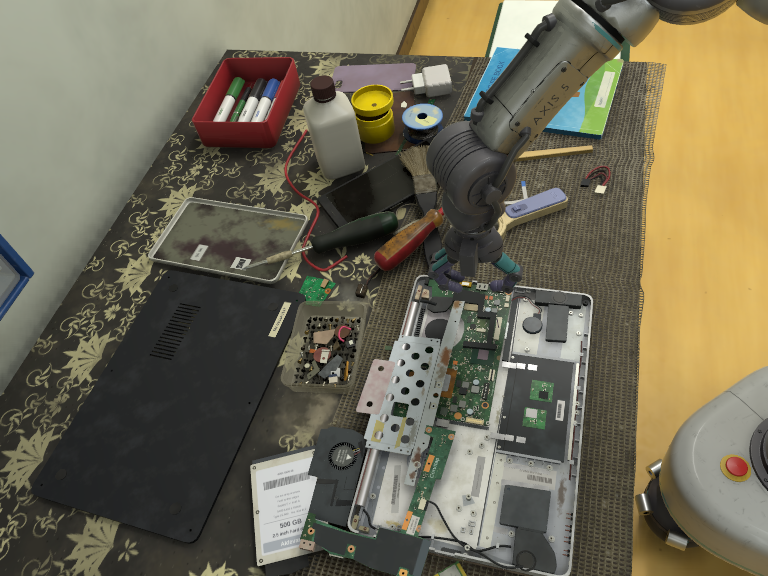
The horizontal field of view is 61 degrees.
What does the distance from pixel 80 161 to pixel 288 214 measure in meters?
0.286

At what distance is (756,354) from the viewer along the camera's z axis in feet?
4.915

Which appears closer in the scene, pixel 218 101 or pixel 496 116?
pixel 496 116

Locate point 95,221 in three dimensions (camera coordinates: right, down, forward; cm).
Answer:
(-40.3, -9.3, 91.8)

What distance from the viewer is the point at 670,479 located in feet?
3.707

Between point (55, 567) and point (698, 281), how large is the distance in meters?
1.518

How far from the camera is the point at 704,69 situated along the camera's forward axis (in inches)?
83.80

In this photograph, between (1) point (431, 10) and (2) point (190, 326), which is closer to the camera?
(2) point (190, 326)

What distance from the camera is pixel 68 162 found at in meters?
0.855

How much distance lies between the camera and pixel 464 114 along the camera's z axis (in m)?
0.951

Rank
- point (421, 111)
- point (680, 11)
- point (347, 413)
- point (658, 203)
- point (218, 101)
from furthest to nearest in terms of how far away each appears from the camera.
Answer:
point (658, 203), point (218, 101), point (421, 111), point (347, 413), point (680, 11)

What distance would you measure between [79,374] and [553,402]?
54.0 centimetres

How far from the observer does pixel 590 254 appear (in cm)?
77.7

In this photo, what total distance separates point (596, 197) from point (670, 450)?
561mm

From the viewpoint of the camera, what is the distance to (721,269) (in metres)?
1.651

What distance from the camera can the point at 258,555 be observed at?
0.606m

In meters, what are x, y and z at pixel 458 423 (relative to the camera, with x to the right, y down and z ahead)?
(0.075, 0.136, 0.657)

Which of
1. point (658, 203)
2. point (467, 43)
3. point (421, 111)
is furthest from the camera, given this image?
point (467, 43)

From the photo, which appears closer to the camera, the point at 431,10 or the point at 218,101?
the point at 218,101

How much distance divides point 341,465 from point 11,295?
1.125ft

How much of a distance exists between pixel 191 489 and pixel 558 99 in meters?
0.504

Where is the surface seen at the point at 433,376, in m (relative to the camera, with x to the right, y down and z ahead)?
(0.052, 0.092, 0.684)

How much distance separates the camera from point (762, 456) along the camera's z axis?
1.089 m
